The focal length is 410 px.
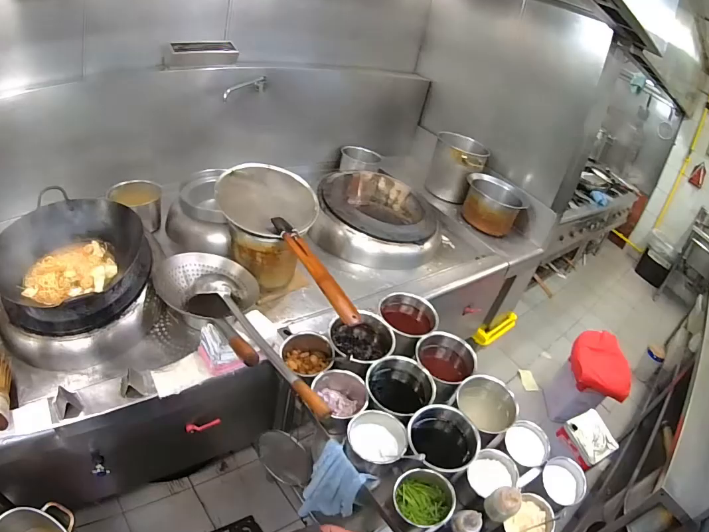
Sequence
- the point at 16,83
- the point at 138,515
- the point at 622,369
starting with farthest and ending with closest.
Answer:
the point at 622,369 → the point at 138,515 → the point at 16,83

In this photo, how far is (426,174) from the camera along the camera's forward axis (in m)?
1.983

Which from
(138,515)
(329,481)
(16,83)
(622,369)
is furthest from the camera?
(622,369)

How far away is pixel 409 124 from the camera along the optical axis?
2.133 meters

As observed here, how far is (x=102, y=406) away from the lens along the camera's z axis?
716 millimetres

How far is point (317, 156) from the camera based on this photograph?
1.735 meters

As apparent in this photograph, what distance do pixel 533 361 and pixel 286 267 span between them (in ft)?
5.960

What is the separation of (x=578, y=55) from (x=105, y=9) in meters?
1.819

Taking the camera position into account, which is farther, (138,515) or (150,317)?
(138,515)

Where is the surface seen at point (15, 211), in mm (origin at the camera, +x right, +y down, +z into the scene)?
(-1160, -200, 1041)

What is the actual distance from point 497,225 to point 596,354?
837mm

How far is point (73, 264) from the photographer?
0.889 meters

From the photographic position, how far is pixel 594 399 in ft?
6.316

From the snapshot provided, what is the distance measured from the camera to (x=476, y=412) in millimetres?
865

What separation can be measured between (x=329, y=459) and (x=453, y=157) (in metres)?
1.456

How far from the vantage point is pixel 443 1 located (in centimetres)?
181.8

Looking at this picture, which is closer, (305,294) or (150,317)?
(150,317)

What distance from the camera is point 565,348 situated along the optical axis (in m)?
2.423

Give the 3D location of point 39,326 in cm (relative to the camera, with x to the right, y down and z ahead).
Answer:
(-76.4, 14.4, 77.1)

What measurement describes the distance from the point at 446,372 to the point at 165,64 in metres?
1.362

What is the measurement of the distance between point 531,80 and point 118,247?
1775 millimetres

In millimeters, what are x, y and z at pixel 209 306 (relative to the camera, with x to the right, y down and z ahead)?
(-377, 104, 1013)
